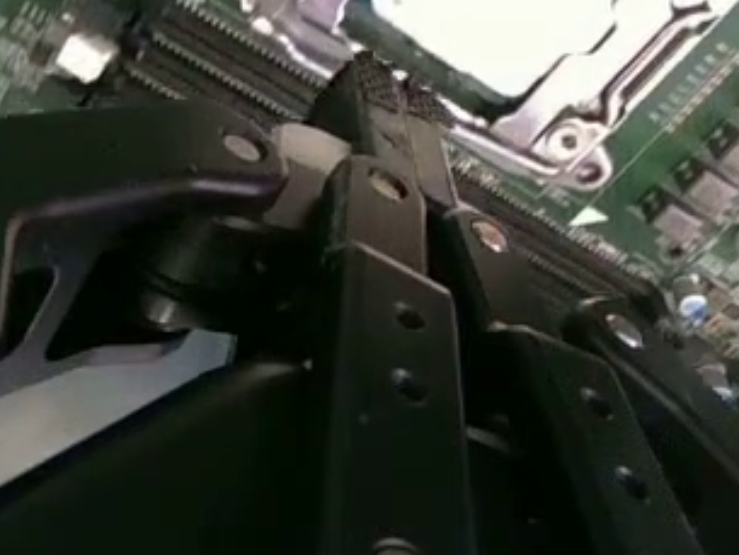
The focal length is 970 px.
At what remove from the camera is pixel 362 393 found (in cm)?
8.0

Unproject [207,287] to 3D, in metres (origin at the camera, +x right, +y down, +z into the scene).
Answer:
(-0.018, 0.001, 0.109)

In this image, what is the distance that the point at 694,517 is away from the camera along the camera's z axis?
4.21 inches

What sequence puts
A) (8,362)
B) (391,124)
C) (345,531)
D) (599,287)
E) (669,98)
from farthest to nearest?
(599,287)
(669,98)
(391,124)
(8,362)
(345,531)

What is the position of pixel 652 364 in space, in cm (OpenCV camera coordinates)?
(3.3, 1.0, 11.7)

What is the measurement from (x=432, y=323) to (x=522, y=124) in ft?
0.375

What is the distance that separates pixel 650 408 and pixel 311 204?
4.5 cm

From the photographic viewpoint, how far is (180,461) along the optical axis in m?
0.074

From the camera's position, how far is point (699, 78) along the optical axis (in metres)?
0.200

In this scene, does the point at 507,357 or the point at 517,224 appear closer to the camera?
the point at 507,357

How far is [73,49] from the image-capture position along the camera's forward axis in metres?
0.176

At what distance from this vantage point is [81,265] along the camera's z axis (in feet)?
0.306

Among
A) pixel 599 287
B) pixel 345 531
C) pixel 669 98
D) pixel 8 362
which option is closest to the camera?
pixel 345 531

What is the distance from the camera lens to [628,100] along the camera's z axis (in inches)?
7.79

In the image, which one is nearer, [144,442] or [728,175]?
[144,442]

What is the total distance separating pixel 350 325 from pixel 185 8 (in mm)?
121

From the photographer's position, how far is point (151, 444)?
74mm

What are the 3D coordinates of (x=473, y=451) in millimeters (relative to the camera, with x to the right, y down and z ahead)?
(10, 16, 93)

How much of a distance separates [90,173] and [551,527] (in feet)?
0.173

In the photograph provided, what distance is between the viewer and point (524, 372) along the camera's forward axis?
0.098 m

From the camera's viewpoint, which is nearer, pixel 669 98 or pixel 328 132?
pixel 328 132

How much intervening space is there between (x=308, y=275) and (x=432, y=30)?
94mm
